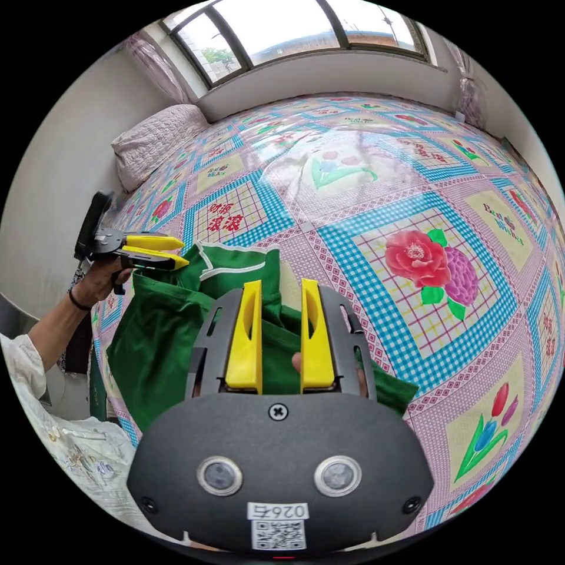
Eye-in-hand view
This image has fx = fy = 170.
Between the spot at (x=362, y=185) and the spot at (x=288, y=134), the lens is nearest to the spot at (x=362, y=185).
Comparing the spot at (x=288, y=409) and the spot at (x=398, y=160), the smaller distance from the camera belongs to the spot at (x=288, y=409).
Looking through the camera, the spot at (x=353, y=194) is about 19.8 cm away.
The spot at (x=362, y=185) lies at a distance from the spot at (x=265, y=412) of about 26.8 cm.
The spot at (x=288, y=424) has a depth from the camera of 4.1 cm.
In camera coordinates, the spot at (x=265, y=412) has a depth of 4.4 cm.
